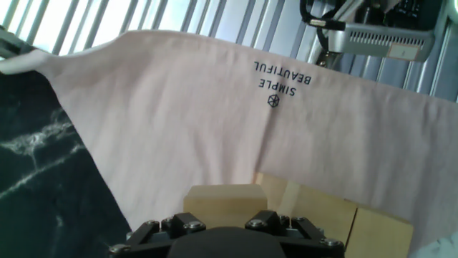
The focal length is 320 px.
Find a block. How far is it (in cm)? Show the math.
Location: (381, 235)
Edges: (351, 230), (408, 245)
Apparent size = √((408 − 351)² + (245 − 230)²) = 59 px
True size ≈ 5.8 cm
Distance = focal length × true size ÷ apparent size = 320 × 5.8 ÷ 59 = 31.5 cm
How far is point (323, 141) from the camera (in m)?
0.449
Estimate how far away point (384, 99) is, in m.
0.454
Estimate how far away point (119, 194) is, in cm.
43.8
